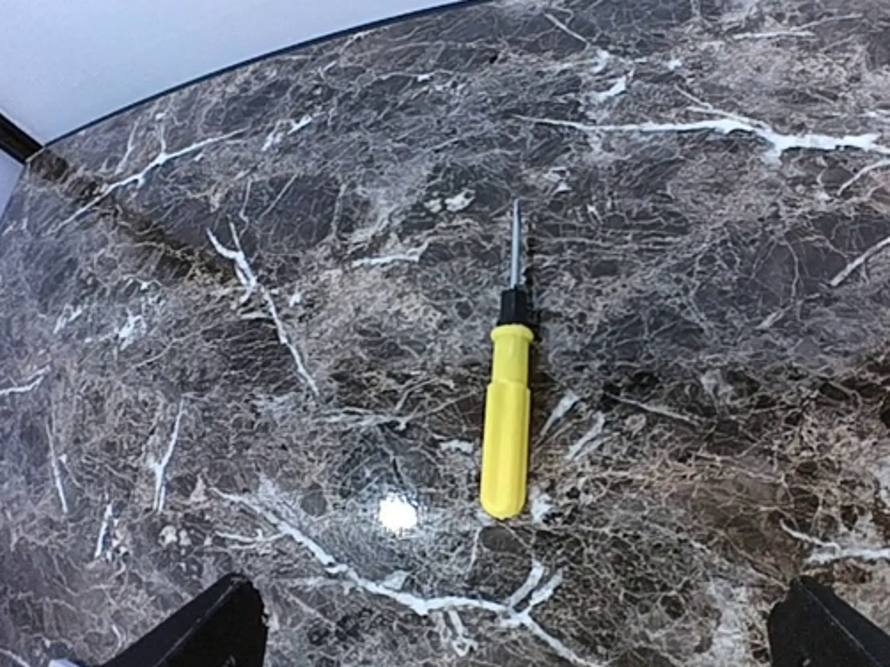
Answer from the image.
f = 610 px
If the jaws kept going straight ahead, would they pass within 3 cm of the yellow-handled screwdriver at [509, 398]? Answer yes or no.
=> no
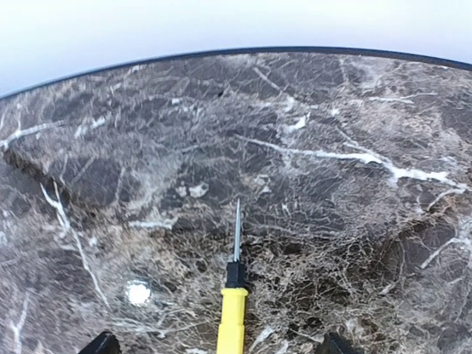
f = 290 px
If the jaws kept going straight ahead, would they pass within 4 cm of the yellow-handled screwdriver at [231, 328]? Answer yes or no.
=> no
